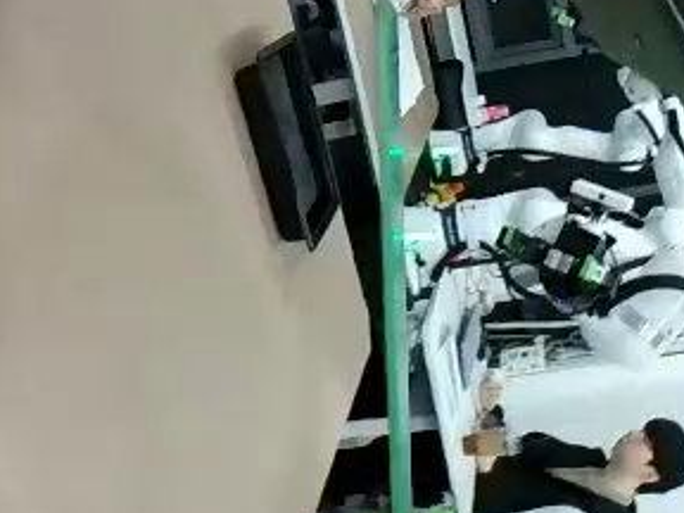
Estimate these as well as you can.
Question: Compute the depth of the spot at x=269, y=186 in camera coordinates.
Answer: Approximately 77.7 centimetres.

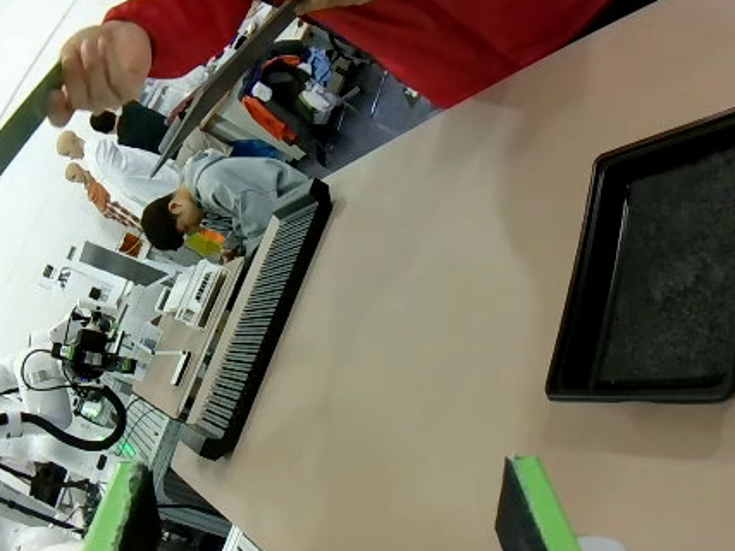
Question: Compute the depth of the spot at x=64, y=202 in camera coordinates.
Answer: Approximately 497.2 centimetres.

